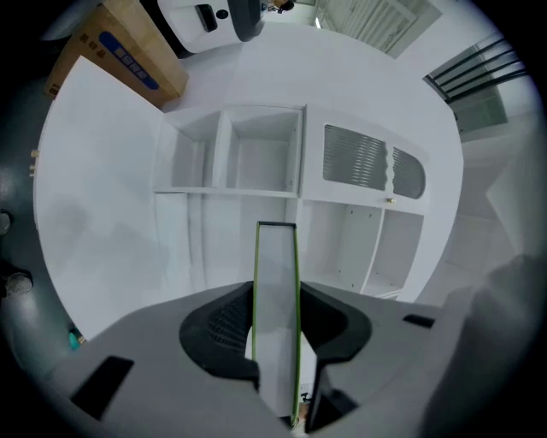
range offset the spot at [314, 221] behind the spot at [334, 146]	28.7 cm
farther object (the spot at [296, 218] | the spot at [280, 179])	the spot at [280, 179]
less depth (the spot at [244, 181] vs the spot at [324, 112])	the spot at [324, 112]
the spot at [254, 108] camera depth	32.7 cm
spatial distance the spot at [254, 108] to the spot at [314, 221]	54.5 cm
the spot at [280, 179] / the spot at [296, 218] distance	28.1 cm
